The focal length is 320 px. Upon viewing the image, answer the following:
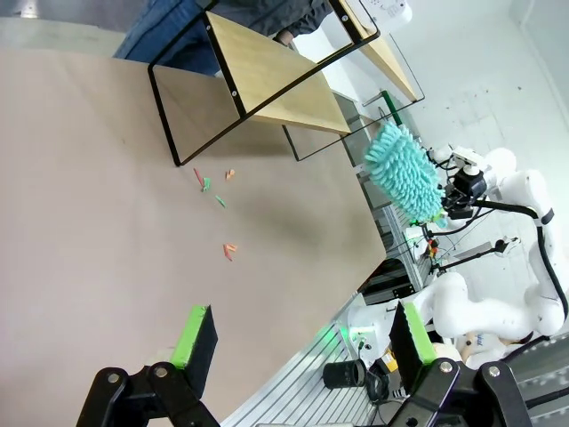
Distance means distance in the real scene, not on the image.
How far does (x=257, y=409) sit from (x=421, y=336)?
682mm

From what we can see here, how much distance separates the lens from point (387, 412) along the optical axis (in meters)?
1.123

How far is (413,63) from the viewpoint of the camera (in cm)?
343.1

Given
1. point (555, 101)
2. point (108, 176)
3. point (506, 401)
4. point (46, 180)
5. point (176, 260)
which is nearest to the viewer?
point (506, 401)

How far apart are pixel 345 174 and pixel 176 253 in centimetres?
80.7

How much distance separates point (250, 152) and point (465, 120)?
356.9cm

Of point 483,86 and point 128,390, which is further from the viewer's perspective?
point 483,86

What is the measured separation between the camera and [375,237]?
116.9 cm

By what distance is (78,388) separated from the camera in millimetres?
269

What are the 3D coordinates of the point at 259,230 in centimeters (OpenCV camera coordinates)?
(-6.4, 0.1, 63.0)

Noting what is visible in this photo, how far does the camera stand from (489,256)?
11.321 ft

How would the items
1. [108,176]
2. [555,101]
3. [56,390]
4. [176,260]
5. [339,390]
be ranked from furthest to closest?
[555,101] > [339,390] > [176,260] > [108,176] > [56,390]

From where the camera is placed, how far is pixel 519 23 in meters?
2.574

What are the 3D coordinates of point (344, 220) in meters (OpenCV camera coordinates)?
(0.166, -0.032, 0.988)

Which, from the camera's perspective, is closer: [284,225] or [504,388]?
[504,388]

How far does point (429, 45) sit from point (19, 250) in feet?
14.077

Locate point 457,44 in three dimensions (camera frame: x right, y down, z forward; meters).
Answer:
(2.027, -2.261, 3.092)

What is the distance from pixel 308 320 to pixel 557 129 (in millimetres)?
3925

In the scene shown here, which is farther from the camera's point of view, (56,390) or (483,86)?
(483,86)

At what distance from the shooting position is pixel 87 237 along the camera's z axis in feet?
1.130

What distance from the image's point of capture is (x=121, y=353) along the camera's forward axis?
1.083 feet

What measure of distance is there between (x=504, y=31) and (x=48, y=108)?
4412 mm

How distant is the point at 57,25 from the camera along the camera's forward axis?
1330mm
